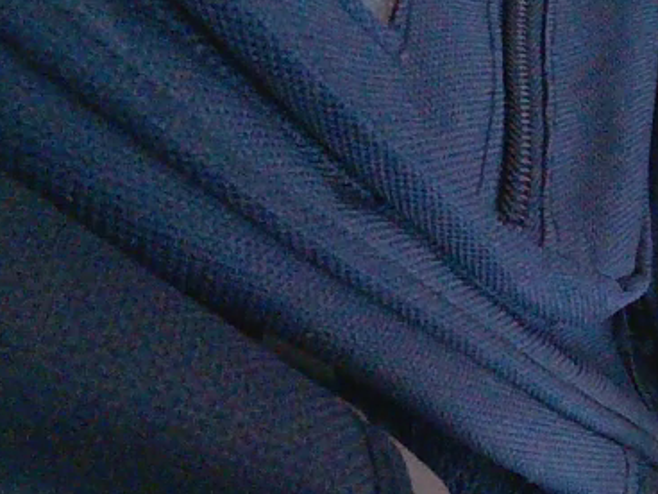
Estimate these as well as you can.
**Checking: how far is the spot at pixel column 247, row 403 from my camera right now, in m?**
Around 0.062 m.

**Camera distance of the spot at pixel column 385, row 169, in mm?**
The camera is 103 mm from the spot at pixel column 385, row 169.

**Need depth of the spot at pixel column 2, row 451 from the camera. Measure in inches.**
I'd say 2.1 in.

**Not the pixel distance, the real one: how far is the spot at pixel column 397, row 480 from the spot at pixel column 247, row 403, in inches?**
0.7 in or so.

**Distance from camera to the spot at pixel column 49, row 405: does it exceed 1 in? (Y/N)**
Y

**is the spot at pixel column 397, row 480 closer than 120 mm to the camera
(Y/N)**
Y

